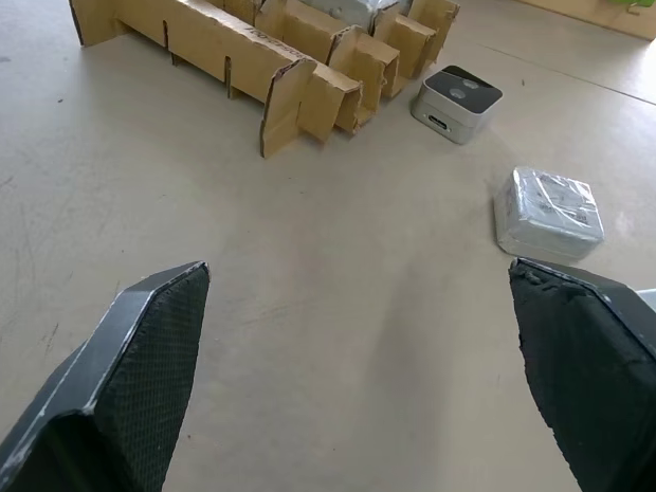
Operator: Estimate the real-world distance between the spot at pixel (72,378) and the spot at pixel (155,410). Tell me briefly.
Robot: Straight line: 1.6 cm.
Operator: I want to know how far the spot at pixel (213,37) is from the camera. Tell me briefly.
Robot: About 22.0 cm from the camera.
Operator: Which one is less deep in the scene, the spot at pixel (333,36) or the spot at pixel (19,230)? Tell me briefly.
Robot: The closer one is the spot at pixel (19,230).
